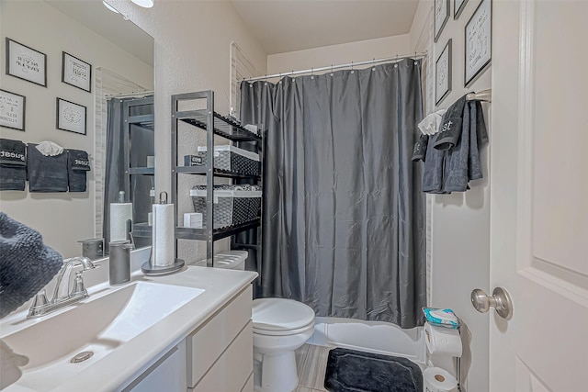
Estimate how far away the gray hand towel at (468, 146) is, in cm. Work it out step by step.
Edges: (473, 100), (461, 192)
True size ≈ 33.7 cm
Size in the image = √((473 − 461)² + (192 − 100)²) = 93 px
Focal length ≈ 250 px
Distance from the camera = focal length × true size ÷ size in the image = 250 × 33.7 ÷ 93 = 90.6 cm
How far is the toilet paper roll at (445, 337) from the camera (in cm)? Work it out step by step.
Edges: (424, 339), (461, 339)
True size ≈ 14.8 cm
Size in the image = 461 − 424 = 37 px
Distance from the camera = focal length × true size ÷ size in the image = 250 × 14.8 ÷ 37 = 100.0 cm
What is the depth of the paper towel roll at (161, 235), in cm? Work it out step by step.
Edges: (163, 203), (163, 267)
True size ≈ 26.8 cm
Size in the image = 267 − 203 = 64 px
Distance from the camera = focal length × true size ÷ size in the image = 250 × 26.8 ÷ 64 = 104.7 cm
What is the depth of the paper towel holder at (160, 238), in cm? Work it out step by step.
Edges: (163, 191), (163, 275)
True size ≈ 34.7 cm
Size in the image = 275 − 191 = 84 px
Distance from the camera = focal length × true size ÷ size in the image = 250 × 34.7 ÷ 84 = 103.3 cm
